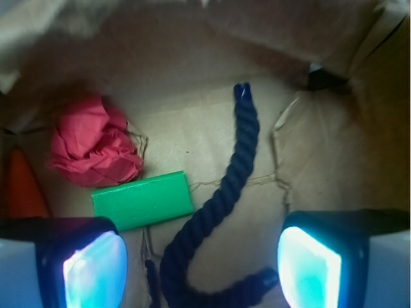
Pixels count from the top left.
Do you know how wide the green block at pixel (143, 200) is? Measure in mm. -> approx. 30 millimeters
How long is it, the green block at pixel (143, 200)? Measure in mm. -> approx. 62 millimeters
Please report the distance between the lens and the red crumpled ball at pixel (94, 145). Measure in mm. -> approx. 116 millimeters
